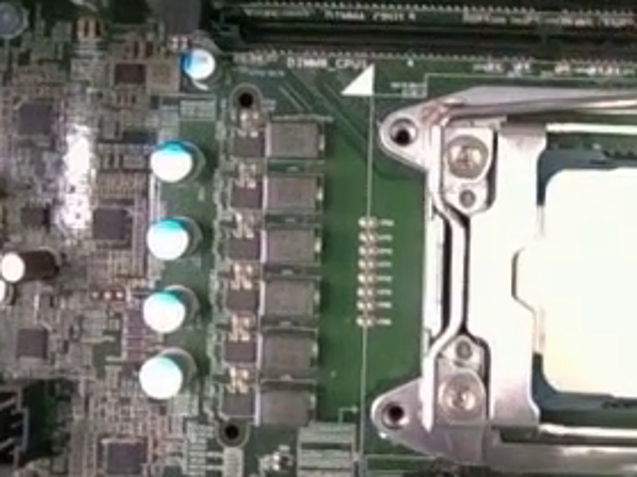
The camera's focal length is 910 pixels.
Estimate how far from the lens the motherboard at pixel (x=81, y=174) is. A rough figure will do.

19 centimetres

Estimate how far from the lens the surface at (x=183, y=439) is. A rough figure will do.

19 centimetres

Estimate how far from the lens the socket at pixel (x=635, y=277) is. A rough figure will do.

17 centimetres

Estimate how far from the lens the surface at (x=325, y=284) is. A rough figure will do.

18 centimetres

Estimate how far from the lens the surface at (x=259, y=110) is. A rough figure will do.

18 centimetres

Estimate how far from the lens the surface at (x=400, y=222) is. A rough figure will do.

18 centimetres

